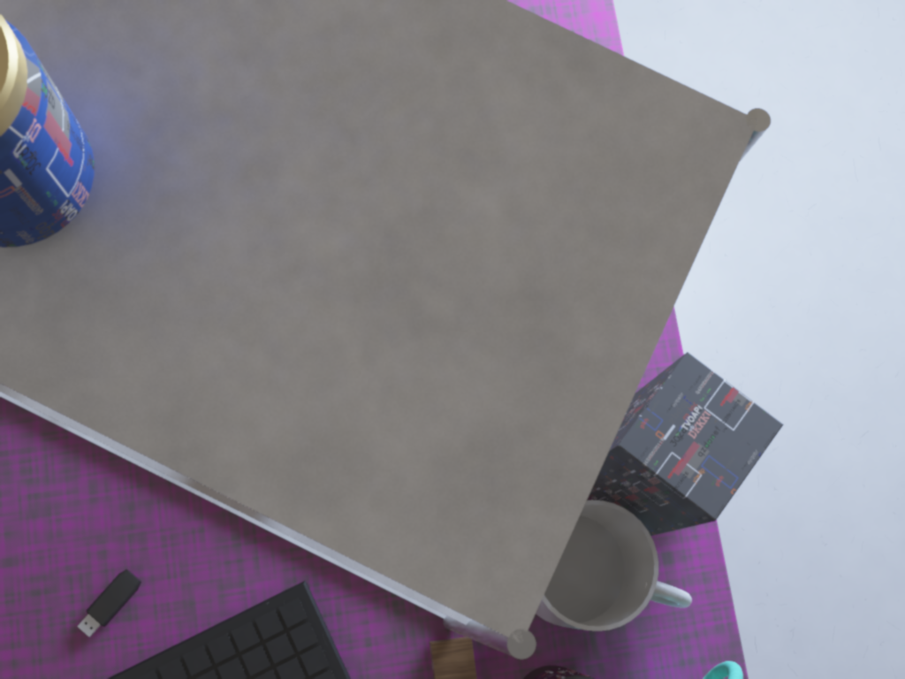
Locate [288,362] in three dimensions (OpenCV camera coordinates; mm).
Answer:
(-66, 9, 452)

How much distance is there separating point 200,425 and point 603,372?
16.4cm

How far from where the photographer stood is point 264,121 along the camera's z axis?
0.47 meters

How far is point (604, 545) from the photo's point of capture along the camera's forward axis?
0.86 metres

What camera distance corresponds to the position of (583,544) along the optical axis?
863mm

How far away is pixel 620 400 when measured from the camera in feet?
1.50

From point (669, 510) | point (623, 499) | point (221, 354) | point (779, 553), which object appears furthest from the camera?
point (779, 553)

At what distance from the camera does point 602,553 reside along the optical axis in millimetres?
862

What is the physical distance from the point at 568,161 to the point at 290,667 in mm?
491

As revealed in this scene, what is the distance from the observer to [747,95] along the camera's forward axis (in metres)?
1.80

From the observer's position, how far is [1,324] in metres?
0.45

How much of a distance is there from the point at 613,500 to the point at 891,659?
1.00 meters

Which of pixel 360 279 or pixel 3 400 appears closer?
pixel 360 279

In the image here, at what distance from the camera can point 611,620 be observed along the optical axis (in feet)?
2.59

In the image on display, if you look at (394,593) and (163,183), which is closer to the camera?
(163,183)

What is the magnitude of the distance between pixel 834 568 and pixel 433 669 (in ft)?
3.30

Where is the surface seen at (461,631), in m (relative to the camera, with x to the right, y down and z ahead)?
(0.006, 0.174, 0.667)
